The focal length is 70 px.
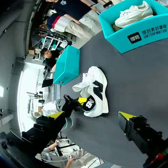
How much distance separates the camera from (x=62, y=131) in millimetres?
828

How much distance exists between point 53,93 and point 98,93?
129.3 cm

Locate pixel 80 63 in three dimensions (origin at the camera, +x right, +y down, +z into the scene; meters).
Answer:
(-0.032, -0.182, 0.649)

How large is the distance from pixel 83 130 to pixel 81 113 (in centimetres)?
14.0

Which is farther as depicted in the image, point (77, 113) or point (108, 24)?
point (77, 113)

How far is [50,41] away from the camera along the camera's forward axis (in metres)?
2.85

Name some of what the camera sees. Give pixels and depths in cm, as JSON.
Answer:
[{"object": "shoe", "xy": [97, 92], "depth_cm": 34.5}]

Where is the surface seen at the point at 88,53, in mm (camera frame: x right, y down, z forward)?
(38, -250, 570)

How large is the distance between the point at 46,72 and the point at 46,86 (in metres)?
2.54

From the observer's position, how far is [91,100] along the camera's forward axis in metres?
0.34

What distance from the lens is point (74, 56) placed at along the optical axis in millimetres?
658

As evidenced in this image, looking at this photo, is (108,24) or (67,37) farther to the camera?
(67,37)

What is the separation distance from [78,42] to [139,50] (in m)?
2.97

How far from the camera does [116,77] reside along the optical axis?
34.0cm

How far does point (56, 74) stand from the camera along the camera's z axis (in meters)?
0.89

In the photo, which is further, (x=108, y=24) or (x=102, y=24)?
(x=108, y=24)

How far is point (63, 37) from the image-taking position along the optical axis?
2.83 m

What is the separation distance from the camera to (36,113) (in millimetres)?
3368
